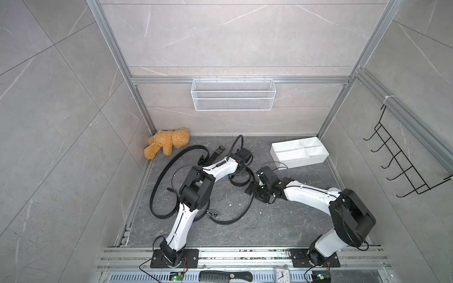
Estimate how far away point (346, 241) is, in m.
0.47
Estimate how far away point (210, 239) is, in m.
0.81
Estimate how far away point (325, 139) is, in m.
1.25
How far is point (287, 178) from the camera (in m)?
0.68
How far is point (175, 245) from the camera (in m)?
0.63
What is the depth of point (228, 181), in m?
1.00
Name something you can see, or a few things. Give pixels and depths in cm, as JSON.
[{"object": "brown teddy bear", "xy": [177, 138], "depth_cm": 108.1}, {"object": "black belt with dark buckle", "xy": [205, 160], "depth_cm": 107.3}]
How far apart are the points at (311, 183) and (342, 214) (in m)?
0.58
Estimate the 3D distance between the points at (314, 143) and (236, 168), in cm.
69.5
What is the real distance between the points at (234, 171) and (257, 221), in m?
0.31
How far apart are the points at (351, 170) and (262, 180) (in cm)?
60.3
